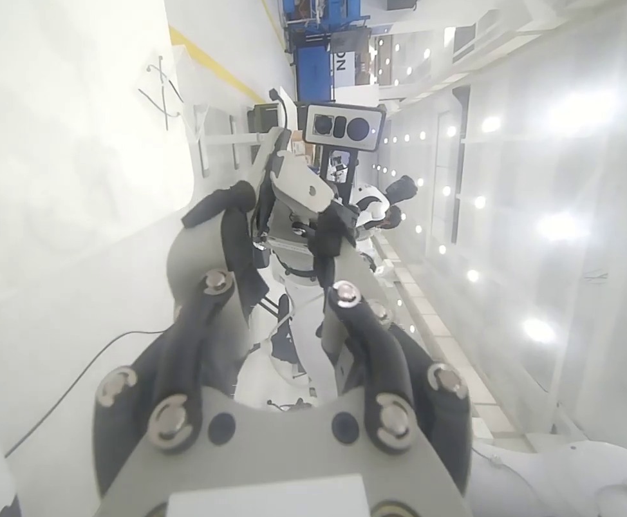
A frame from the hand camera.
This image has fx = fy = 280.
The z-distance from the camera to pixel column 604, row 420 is four hundred six centimetres.
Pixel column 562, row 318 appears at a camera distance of four hundred thirty-three centimetres.
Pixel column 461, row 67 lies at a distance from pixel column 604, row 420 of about five hundred seventy-seven centimetres.
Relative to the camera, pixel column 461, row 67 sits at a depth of five hundred thirty-two centimetres.
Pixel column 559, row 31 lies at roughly three hundred ninety centimetres from the camera.
